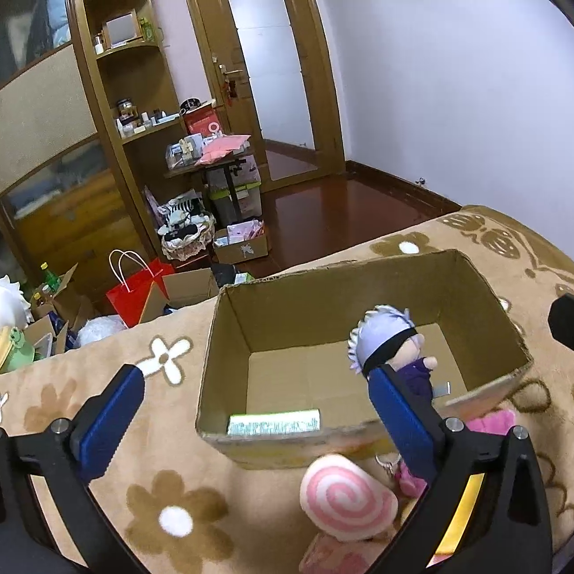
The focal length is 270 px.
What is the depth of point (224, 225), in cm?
146.0
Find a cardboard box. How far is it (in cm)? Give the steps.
Position in the image: (188, 288)
Endpoints: (145, 303), (214, 277)
Apparent size = sqrt((214 - 145)^2 + (303 - 277)^2) = 74 px
Real size: about 21.4 cm
Distance from the camera = focal length * real size / apparent size = 270 * 21.4 / 74 = 78.1 cm
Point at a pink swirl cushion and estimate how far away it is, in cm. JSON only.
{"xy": [343, 500], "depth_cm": 14.1}
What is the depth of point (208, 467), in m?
0.225
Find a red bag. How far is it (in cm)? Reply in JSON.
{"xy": [129, 296], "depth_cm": 76.4}
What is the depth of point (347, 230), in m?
1.376
